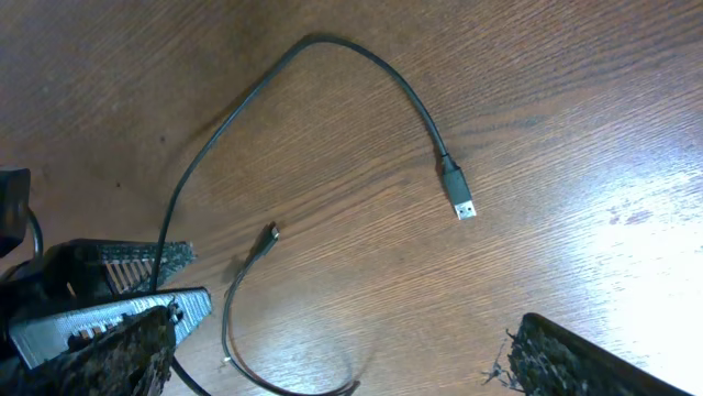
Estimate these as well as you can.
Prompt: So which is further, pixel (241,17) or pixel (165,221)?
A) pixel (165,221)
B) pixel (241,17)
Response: A) pixel (165,221)

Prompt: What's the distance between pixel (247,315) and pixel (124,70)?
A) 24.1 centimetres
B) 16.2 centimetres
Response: A) 24.1 centimetres

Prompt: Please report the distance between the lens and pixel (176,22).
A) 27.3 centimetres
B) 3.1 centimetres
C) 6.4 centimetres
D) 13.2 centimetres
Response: A) 27.3 centimetres

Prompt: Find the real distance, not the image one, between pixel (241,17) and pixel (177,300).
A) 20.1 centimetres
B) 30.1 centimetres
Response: A) 20.1 centimetres

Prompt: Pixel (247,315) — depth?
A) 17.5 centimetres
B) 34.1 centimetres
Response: B) 34.1 centimetres

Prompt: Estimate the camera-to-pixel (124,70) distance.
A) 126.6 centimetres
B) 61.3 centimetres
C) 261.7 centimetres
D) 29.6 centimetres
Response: D) 29.6 centimetres

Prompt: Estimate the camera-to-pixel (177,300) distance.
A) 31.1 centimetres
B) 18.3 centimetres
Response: B) 18.3 centimetres

